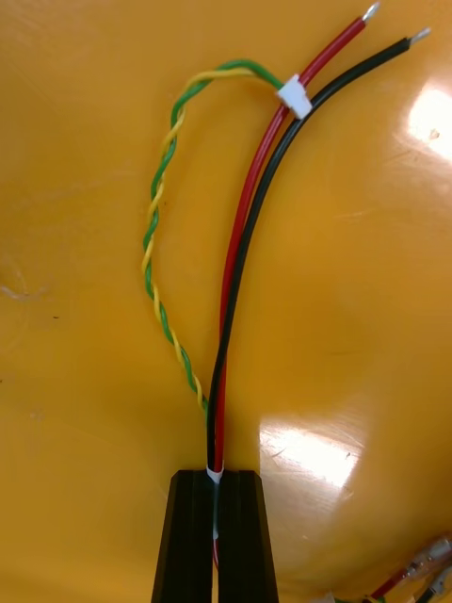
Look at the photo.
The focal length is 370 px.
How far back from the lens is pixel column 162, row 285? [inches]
approx. 3.0 in
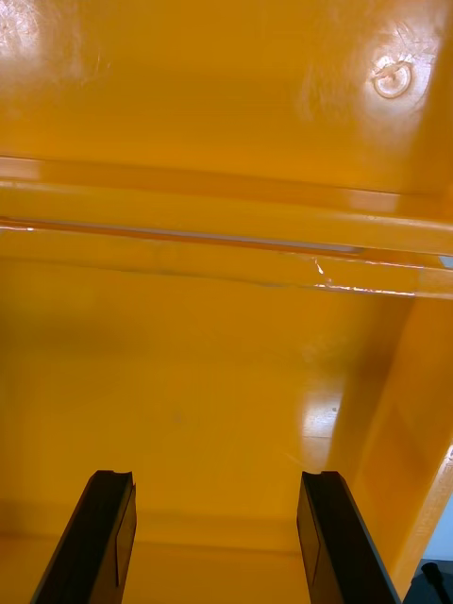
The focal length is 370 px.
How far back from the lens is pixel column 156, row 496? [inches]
approx. 11.8 in
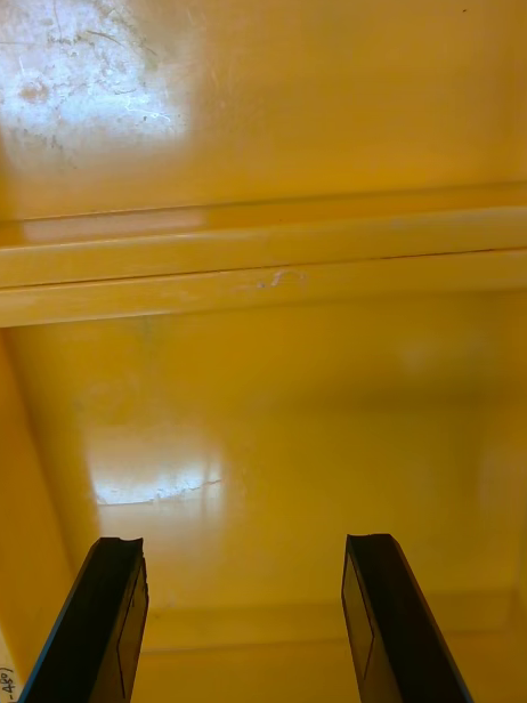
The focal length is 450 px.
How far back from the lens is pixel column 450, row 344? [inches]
approx. 9.6 in
